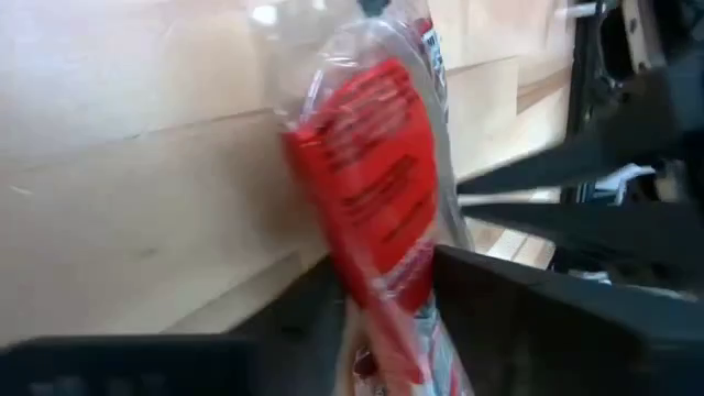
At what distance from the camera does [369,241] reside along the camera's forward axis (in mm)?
84

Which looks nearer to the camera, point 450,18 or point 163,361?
point 163,361

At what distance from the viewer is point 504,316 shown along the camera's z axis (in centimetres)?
6.4

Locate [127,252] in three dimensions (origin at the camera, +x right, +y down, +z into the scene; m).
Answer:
(-0.043, 0.009, 0.066)

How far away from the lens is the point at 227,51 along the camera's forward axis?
0.257 feet

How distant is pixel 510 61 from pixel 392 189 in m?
0.18

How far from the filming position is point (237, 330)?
6.0 centimetres

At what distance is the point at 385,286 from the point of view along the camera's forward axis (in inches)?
3.42

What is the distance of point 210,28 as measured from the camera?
75 millimetres

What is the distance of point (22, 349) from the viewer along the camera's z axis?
0.04m

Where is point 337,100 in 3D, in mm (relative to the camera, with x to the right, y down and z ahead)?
(-4, -22, 78)

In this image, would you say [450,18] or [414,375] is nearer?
[414,375]

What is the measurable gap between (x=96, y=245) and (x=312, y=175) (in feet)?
0.14

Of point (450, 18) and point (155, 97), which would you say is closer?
point (155, 97)

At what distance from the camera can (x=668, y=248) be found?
12.7cm

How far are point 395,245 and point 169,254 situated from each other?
51 millimetres

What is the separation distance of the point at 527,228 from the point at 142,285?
14.0 cm

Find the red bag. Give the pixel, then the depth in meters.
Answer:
(378, 198), 0.085 meters
